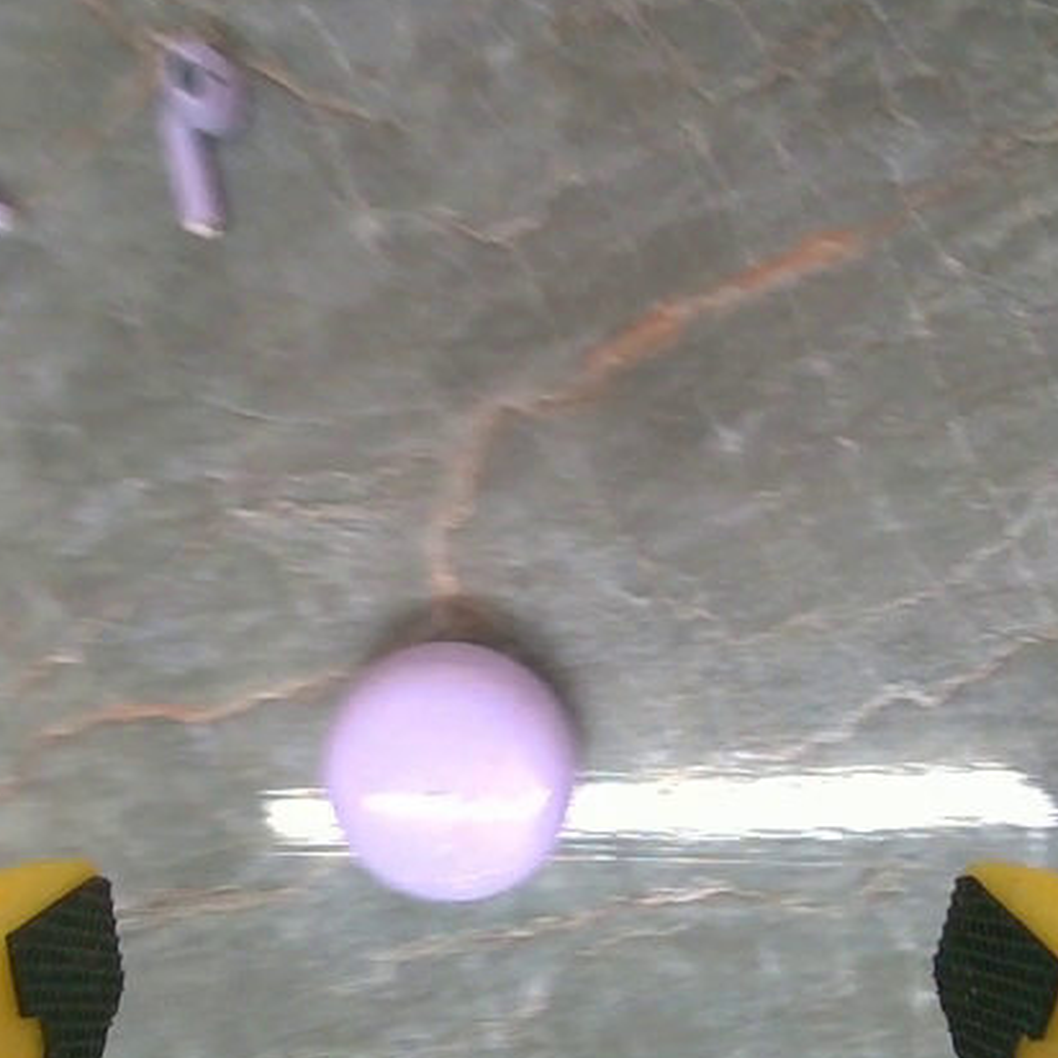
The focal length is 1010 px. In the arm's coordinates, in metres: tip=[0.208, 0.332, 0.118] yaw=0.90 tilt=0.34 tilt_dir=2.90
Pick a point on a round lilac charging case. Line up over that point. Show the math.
Round lilac charging case: at (453, 745)
Going straight down, the gripper lands at: (604, 634)
Gap right in the image ≈ -0.027 m
Gap up in the image ≈ -0.018 m
Image right, in the arm's axes = (cos(yaw), sin(yaw)) = (cos(0.90), sin(0.90)) = (0.622, 0.783)
Image up, in the arm's axes = (-sin(yaw), cos(yaw)) = (-0.783, 0.622)
Move = gap right × image right + gap up × image up = -0.027 × (0.622, 0.783) + (-0.018) × (-0.783, 0.622) = (-0.003, -0.032) m
New position = tip + move = (0.208, 0.332) + (-0.003, -0.032) = (0.205, 0.300) m
Distance to move = √((-0.003)² + (-0.032)²) = 0.032 m
Lined up to begin with (within 0.02 m)? 0.032 ≥ 0.02, so no
